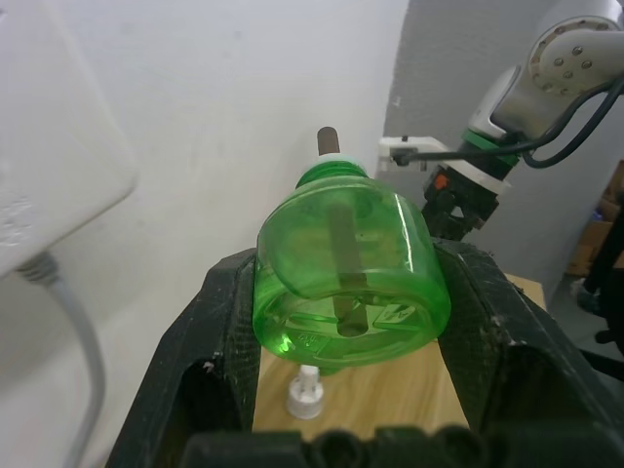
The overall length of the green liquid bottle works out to 0.06 meters.
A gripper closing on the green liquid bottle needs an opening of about 0.04 meters.
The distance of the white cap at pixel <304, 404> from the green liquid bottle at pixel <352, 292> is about 0.27 meters.
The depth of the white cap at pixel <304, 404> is 0.31 meters.
